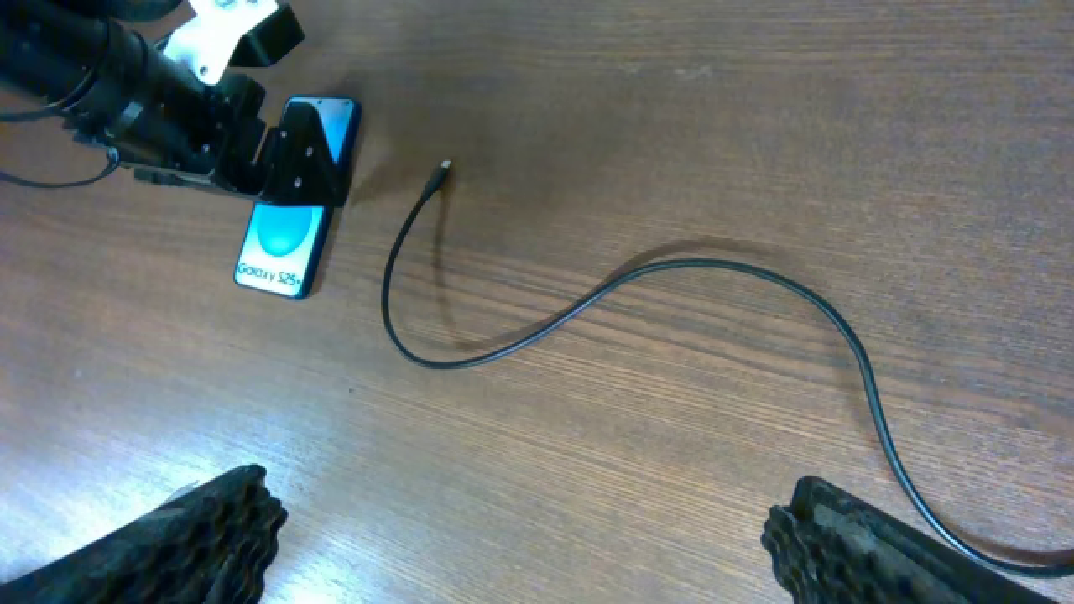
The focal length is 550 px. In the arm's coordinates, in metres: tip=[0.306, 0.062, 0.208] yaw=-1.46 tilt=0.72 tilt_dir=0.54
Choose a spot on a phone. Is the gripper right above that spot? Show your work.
Phone: at (289, 227)
Spot straight below the gripper: (671, 446)
Gap right in the picture ≈ -0.274 m
Gap up in the picture ≈ 0.155 m
Picture right, in the arm's axes = (cos(yaw), sin(yaw)) = (cos(-1.46), sin(-1.46)) = (0.111, -0.994)
Picture up, in the arm's axes = (-sin(yaw), cos(yaw)) = (0.994, 0.111)
Move = gap right × picture right + gap up × picture up = -0.274 × (0.111, -0.994) + 0.155 × (0.994, 0.111) = (0.124, 0.290) m
New position = tip + move = (0.306, 0.062) + (0.124, 0.290) = (0.430, 0.352) m
Distance to move = √(0.124² + 0.290²) = 0.315 m
Lined up (within 0.02 m)? 0.315 ≥ 0.02, so no
